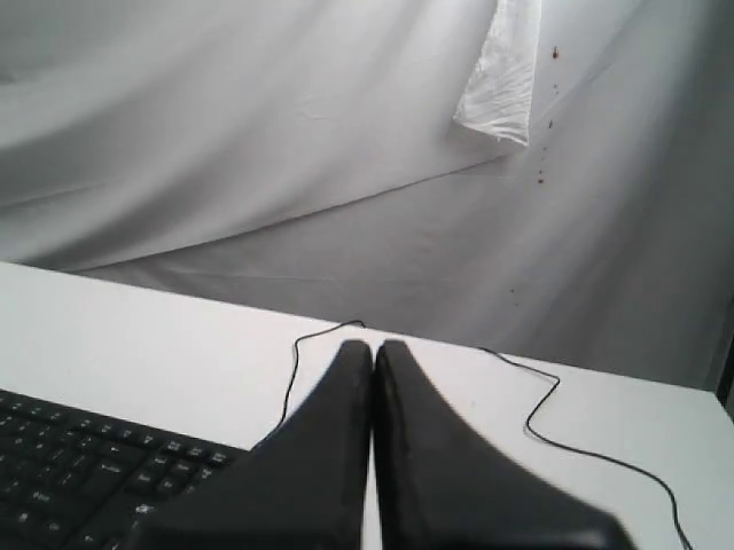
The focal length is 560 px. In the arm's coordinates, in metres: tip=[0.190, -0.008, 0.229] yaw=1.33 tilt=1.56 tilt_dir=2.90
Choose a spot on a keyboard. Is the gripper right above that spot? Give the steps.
Keyboard: at (83, 474)
Going straight down, the gripper lands: below the image
Offset right in the image ≈ -0.179 m
Offset up in the image ≈ 0.225 m
Image right, in the arm's axes = (cos(yaw), sin(yaw)) = (cos(1.33), sin(1.33)) = (0.238, 0.971)
Image up, in the arm's axes = (-sin(yaw), cos(yaw)) = (-0.971, 0.238)
Move = offset right * image right + offset up * image up = -0.179 * (0.238, 0.971) + 0.225 * (-0.971, 0.238) = (-0.261, -0.120) m
Goal = tip + move = (0.190, -0.008) + (-0.261, -0.120) = (-0.071, -0.128) m
Length of the move = sqrt((-0.261)^2 + (-0.120)^2) = 0.287 m
Lined up (within 0.02 m)? 0.287 >= 0.02, so no
